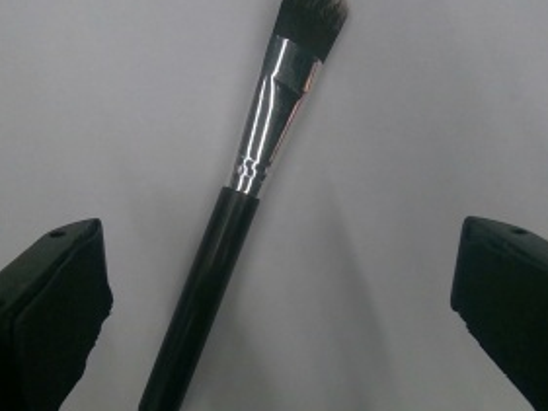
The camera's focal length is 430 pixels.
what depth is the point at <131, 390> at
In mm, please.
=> 128 mm
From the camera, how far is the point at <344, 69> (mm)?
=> 135 mm
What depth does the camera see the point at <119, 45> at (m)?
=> 0.128 m
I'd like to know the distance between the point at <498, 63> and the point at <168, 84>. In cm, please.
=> 10.5 cm
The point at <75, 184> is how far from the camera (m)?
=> 0.127 m
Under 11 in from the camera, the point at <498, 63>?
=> yep
